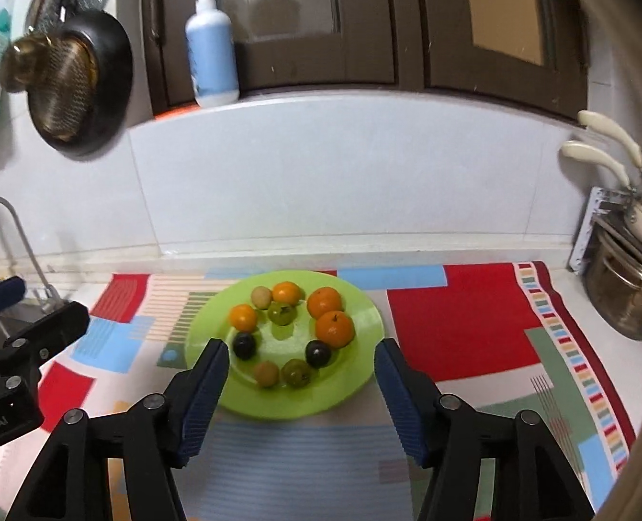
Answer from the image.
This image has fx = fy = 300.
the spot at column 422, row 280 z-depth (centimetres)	39
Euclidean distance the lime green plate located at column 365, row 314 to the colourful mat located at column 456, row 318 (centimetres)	12
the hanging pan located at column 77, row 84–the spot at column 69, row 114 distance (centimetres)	5
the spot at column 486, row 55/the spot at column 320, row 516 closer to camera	spot at column 320, row 516
